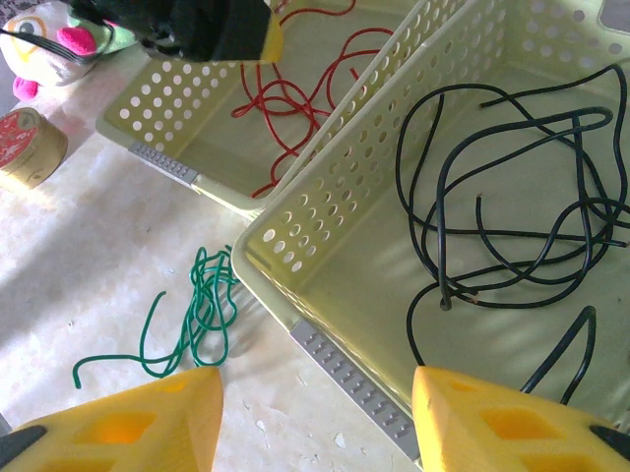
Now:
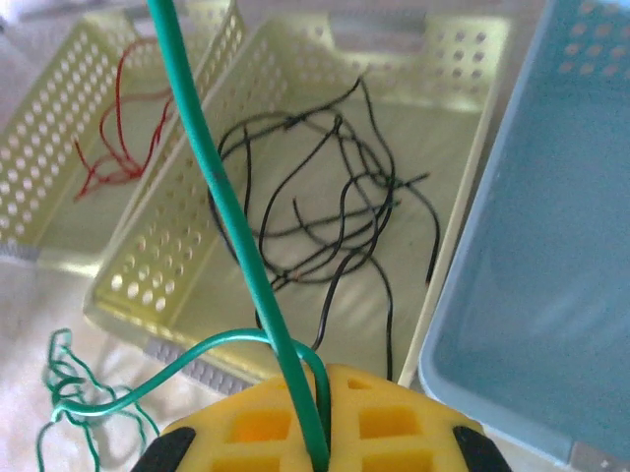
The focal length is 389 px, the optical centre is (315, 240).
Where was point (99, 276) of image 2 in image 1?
[255, 226]
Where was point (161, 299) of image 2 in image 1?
[300, 261]
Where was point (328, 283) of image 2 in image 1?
[496, 311]
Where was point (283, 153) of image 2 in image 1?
hidden
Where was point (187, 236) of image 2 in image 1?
[345, 201]
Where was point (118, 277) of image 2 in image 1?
[271, 231]
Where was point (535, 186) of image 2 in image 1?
out of view
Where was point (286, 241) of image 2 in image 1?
[453, 241]
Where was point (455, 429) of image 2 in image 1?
on the gripper
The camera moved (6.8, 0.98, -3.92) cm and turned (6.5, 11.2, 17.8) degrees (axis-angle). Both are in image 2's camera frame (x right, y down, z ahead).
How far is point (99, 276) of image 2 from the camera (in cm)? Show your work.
Same point in image 1: (255, 226)
Lens distortion: small
With the camera's turn undone = (255, 226) rotated by (-6.5, -11.2, -17.8) degrees = (180, 302)
Parallax in x = 180 - 99 = 81 px
Pixels from centre = 180 - 315 = -135 px
Depth = (focal length * move right - pixels from centre * move ahead) / parallax = (389 * 6.8 - (-135) * (-3.92)) / 81 = (2645.2 - 529.2) / 81 = 2116 / 81 = 26.1 cm
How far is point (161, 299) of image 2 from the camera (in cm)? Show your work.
Same point in image 1: (300, 261)
Lens distortion: small
With the camera's turn undone = (300, 261) rotated by (-6.5, -11.2, -17.8) degrees = (237, 322)
Parallax in x = 237 - 161 = 76 px
Pixels from centre = 237 - 315 = -78 px
Depth = (focal length * move right - pixels from centre * move ahead) / parallax = (389 * 6.8 - (-78) * (-3.92)) / 76 = (2645.2 - 305.76) / 76 = 2339.44 / 76 = 30.8 cm
